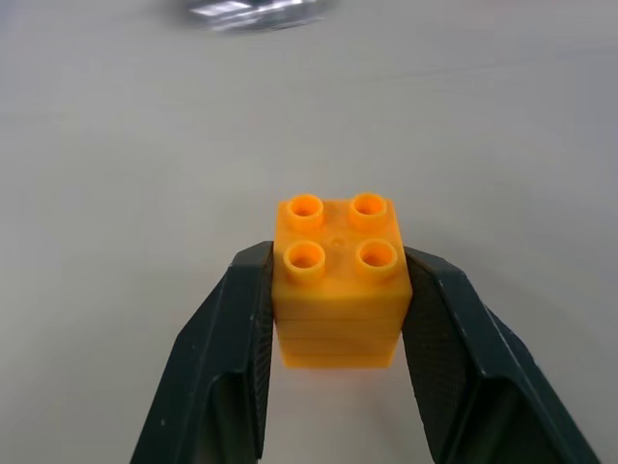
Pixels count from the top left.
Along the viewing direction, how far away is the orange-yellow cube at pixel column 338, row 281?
The orange-yellow cube at pixel column 338, row 281 appears at a camera distance of 8.4 centimeters.
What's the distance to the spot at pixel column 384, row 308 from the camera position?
The camera is separated from the spot at pixel column 384, row 308 by 8.4 centimeters.
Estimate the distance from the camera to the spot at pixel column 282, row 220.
Along the camera's viewing axis, the spot at pixel column 282, row 220 is 9.7 centimeters out.
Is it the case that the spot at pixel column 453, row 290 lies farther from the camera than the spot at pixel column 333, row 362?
no
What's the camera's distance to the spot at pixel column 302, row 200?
From the look of it, the spot at pixel column 302, row 200 is 9.7 centimeters from the camera.
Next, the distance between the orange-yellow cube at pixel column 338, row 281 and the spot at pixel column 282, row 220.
The orange-yellow cube at pixel column 338, row 281 and the spot at pixel column 282, row 220 sit about 2.3 centimeters from each other.
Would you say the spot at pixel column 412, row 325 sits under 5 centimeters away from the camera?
no
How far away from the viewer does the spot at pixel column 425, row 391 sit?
From the look of it, the spot at pixel column 425, row 391 is 7.4 centimeters from the camera.
